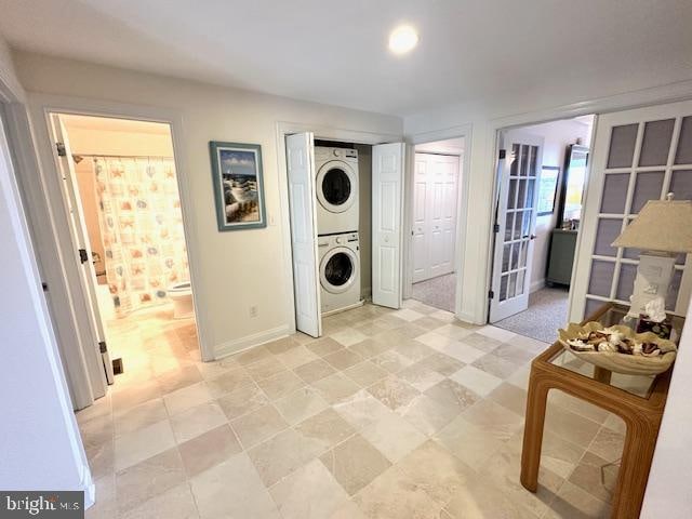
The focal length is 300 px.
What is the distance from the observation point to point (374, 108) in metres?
3.21

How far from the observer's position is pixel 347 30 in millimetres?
1617

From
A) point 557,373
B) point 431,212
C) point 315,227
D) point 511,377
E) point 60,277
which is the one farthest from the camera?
point 431,212

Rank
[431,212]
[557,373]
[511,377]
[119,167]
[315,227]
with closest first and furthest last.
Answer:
[557,373] → [511,377] → [315,227] → [119,167] → [431,212]

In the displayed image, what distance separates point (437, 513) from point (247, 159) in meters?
2.66

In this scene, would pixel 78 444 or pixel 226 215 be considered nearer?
pixel 78 444

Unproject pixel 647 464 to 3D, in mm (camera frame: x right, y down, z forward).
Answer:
(1056, 718, 1057)

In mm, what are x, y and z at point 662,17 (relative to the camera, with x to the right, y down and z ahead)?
(1570, -1200, 1496)

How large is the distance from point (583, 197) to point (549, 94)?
2.86 feet

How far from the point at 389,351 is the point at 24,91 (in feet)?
10.1

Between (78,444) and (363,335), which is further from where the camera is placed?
(363,335)

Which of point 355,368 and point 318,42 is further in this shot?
point 355,368

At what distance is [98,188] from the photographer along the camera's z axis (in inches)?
137

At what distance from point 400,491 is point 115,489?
1.41 meters

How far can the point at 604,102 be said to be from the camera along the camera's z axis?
7.18 feet

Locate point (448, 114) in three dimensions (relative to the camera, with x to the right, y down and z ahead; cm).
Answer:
(107, -152, 315)

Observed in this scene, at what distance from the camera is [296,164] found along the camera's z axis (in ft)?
9.02

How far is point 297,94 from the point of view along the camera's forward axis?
267 centimetres

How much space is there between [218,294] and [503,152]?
296 cm

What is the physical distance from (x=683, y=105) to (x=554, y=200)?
2.41m

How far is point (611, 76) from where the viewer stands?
212 cm

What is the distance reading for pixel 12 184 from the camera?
1.36 metres

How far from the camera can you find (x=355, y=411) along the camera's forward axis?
2.01 metres
